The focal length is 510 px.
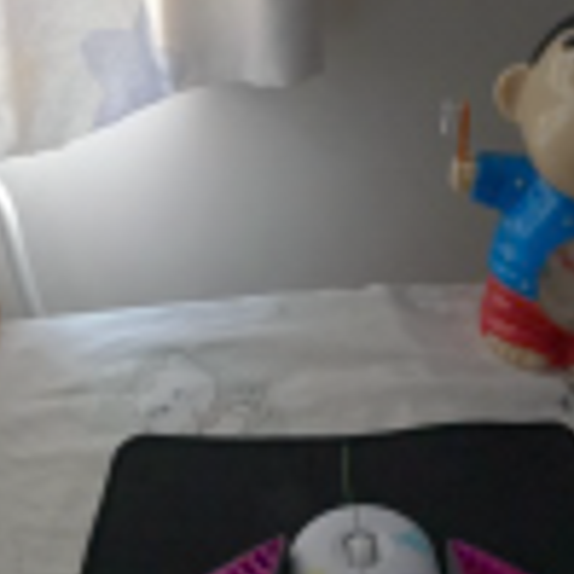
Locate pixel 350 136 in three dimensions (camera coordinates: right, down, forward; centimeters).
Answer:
(6.7, -17.3, 55.7)

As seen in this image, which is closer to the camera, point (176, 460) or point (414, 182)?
point (176, 460)

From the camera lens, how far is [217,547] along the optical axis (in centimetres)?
19.6

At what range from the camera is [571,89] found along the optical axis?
205mm

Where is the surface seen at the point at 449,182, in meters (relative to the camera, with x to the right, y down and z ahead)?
(0.191, -0.130, 0.583)

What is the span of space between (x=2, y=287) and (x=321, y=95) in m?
0.458

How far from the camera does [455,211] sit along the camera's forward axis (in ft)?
1.972

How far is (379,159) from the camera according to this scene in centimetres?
57.1

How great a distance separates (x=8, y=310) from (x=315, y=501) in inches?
21.76

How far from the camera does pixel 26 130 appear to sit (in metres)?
0.399

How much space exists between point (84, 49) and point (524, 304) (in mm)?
389

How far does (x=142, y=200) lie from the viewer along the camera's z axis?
59.7 centimetres

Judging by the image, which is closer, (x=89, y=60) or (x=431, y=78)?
(x=89, y=60)

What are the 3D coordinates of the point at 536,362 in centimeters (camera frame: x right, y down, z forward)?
(15.2, 4.4, 28.2)

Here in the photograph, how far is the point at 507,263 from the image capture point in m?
0.277

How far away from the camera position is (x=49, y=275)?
2.121 feet

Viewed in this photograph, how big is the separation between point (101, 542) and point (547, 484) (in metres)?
0.215

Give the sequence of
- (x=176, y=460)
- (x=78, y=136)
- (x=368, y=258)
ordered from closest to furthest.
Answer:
(x=176, y=460) < (x=78, y=136) < (x=368, y=258)

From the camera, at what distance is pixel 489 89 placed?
0.520 m

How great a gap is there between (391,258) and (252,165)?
210 millimetres

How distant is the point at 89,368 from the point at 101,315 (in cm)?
6.1

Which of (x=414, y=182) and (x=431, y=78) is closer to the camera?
(x=431, y=78)

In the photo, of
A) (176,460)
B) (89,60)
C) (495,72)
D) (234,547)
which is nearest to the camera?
(234,547)
